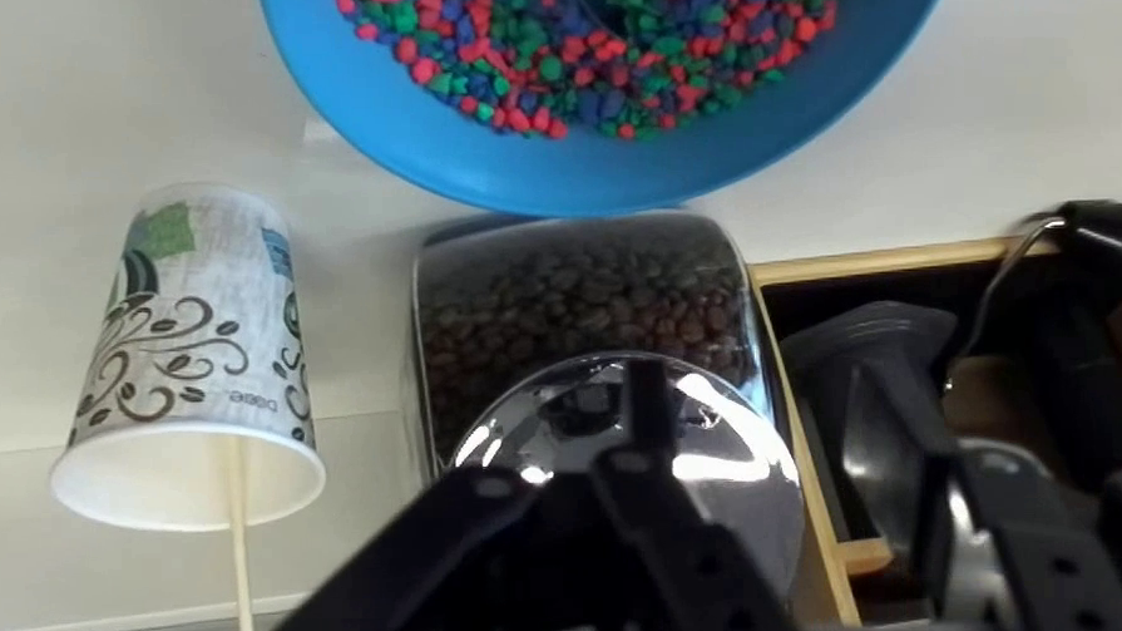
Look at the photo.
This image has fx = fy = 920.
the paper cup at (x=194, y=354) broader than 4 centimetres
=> Yes.
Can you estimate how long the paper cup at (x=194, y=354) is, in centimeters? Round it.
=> Approximately 13 centimetres.
